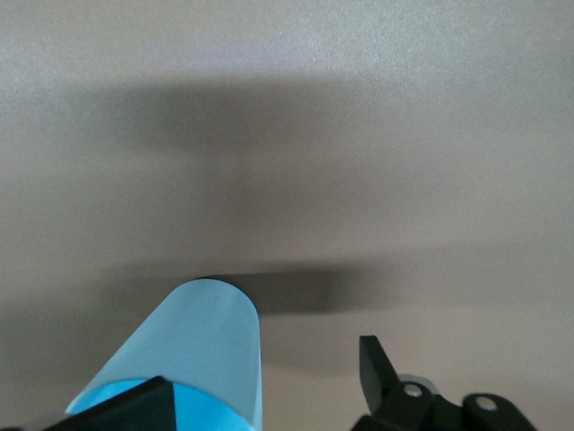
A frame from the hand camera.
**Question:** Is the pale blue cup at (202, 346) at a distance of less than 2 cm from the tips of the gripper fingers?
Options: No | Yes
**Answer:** No

